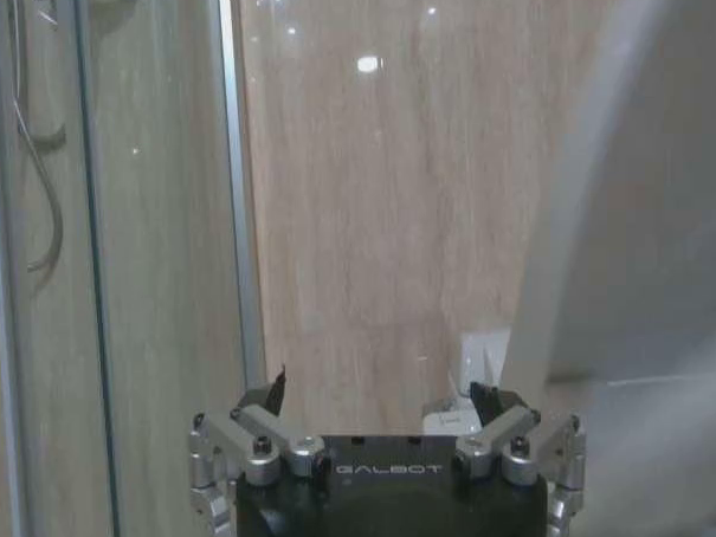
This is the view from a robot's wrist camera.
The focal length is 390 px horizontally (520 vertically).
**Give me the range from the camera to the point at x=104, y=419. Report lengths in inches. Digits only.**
15.3

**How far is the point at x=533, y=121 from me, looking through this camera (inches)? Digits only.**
27.5

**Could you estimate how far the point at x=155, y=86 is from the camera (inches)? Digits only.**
29.5

